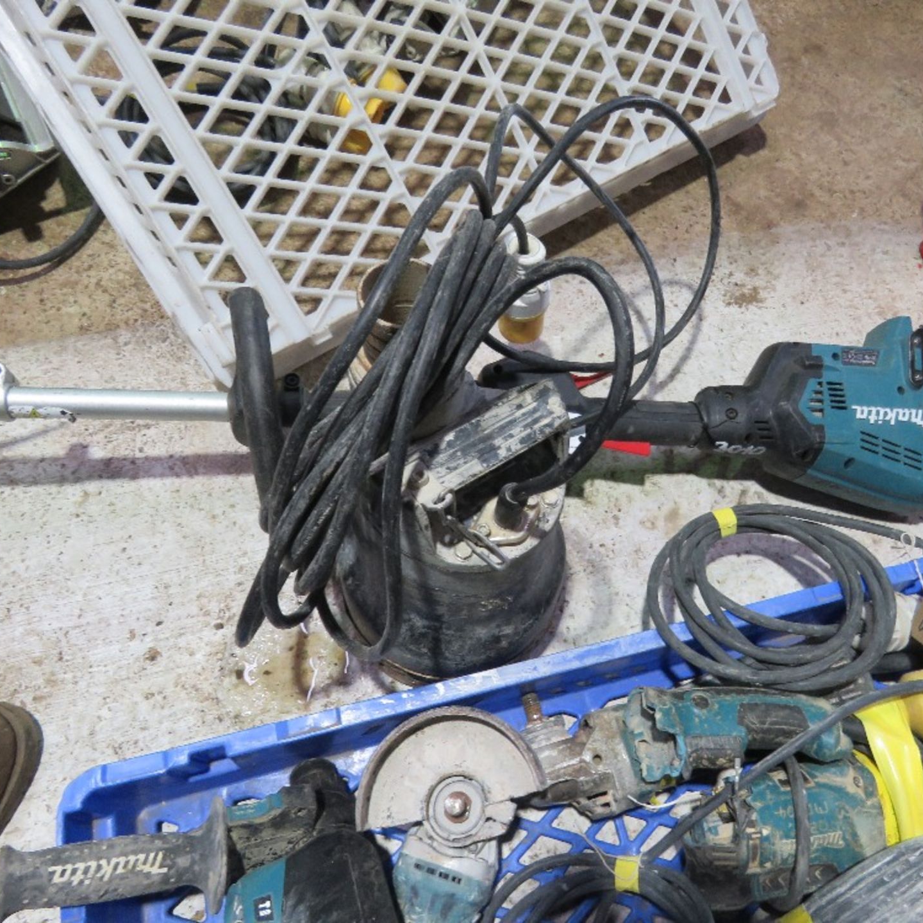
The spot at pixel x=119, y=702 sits 74.0 cm from the camera.
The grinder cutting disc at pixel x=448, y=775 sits 64.4 cm from the camera.
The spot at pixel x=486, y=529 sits 60.3 cm from the camera.
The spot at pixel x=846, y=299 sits 99.6 cm from the camera.
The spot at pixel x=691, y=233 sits 101.2 cm from the camera.
